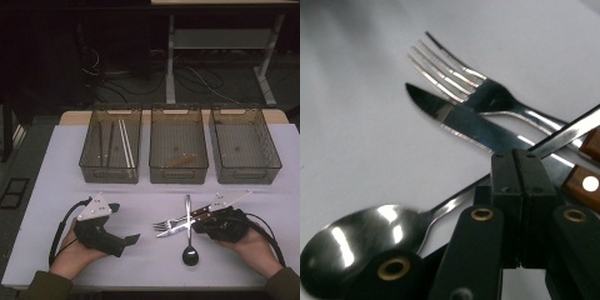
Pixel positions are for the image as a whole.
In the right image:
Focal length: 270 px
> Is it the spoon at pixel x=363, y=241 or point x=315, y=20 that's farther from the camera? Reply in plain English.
Between the spoon at pixel x=363, y=241 and point x=315, y=20, the more distant from the lens is point x=315, y=20.
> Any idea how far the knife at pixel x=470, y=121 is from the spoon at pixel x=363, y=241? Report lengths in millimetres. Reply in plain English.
The spoon at pixel x=363, y=241 lies at a distance from the knife at pixel x=470, y=121 of about 72 millimetres.
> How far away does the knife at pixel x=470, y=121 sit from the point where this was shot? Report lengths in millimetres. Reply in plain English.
Looking through the camera, the knife at pixel x=470, y=121 is about 137 millimetres away.
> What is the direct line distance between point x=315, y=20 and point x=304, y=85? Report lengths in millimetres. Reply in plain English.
A string stretched from point x=315, y=20 to point x=304, y=85 would measure 73 millimetres.
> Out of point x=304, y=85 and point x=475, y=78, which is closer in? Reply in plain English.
Looking at point x=304, y=85 and point x=475, y=78, the camera sits closer to point x=475, y=78.
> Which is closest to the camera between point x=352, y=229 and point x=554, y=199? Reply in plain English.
Of point x=554, y=199 and point x=352, y=229, the one nearer the lens is point x=554, y=199.
